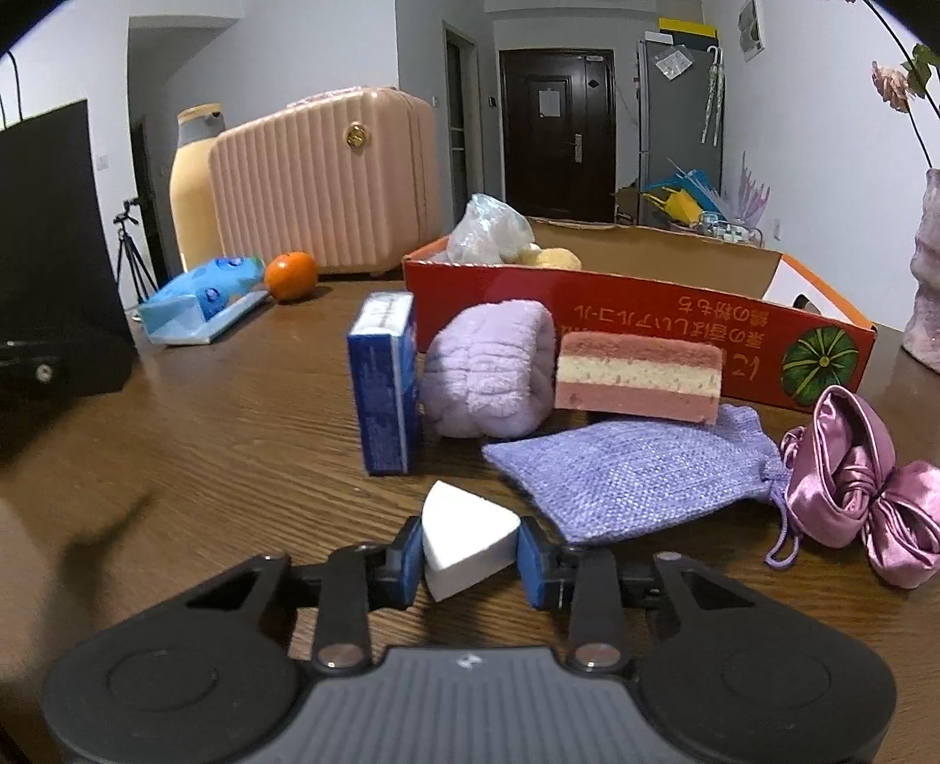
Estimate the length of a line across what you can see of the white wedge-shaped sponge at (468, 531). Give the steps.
Actual size ≈ 3.1 cm
Opposite edges: (461, 591), (474, 494)
Size in pixels = √((474 - 461)² + (591 - 494)²) = 98 px
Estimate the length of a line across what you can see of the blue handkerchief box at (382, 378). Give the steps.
Actual size ≈ 8.8 cm
Opposite edges: (378, 292), (387, 476)
Size in pixels = √((387 - 378)² + (476 - 292)²) = 184 px
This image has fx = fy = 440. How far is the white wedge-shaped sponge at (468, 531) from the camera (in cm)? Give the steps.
Depth = focal length · actual size / size in pixels = 440 · 3.1 / 98 = 13.9 cm
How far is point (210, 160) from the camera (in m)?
0.438
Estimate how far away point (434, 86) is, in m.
2.447
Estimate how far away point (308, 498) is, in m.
0.197
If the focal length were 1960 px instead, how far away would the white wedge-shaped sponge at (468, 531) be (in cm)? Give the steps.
Depth = focal length · actual size / size in pixels = 1960 · 3.1 / 98 = 62.0 cm
